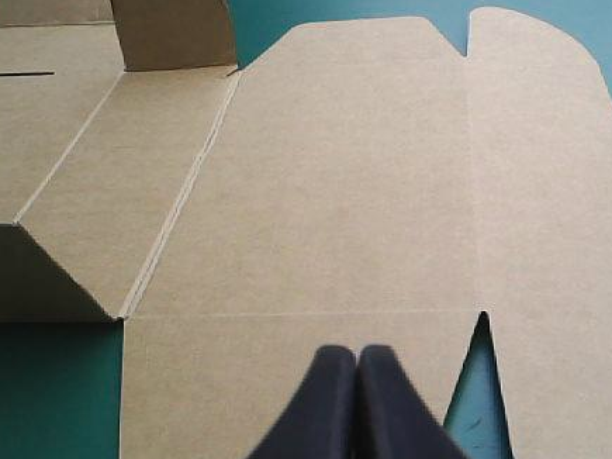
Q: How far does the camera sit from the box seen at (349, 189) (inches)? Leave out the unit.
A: 17.0
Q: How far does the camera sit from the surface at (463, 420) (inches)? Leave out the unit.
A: 11.6
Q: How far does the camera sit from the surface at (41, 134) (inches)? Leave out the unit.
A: 20.1
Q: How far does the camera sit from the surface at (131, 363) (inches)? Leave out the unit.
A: 13.3
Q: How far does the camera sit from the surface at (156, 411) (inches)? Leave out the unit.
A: 12.4
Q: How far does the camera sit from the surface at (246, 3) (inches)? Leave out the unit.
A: 26.8
